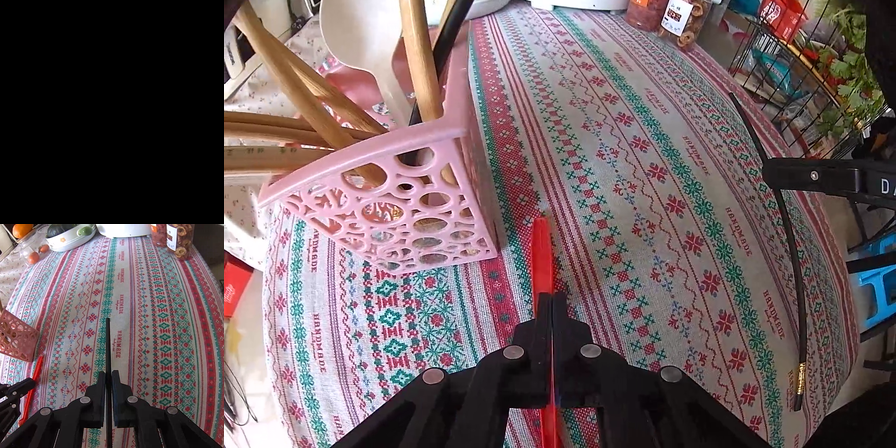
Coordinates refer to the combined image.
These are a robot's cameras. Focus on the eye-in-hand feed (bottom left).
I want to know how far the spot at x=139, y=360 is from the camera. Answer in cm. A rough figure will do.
about 17 cm
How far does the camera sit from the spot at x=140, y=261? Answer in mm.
about 243 mm
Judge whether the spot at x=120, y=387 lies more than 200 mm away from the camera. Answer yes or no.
no
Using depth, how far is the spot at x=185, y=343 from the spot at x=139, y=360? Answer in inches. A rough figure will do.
about 3 in
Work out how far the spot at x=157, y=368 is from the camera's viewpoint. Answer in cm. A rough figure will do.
about 16 cm
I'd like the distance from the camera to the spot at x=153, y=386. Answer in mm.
about 153 mm
